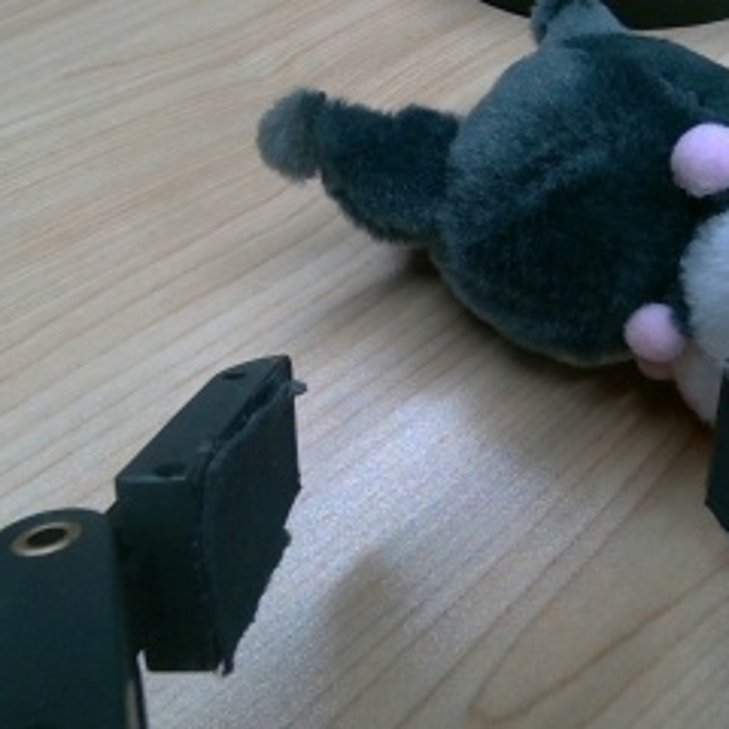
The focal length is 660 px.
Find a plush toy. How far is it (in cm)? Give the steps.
Pixel: (609, 205)
Edge pixels: (591, 363), (725, 70)
Span in the image = sqrt((725 - 591)**2 + (363 - 70)**2) = 322 px
True span ~ 5.7 cm
Distance = focal length * true span / span in the image = 660 * 5.7 / 322 = 11.7 cm
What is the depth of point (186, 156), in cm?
18.7
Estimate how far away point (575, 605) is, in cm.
11.6
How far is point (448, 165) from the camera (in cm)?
12.1
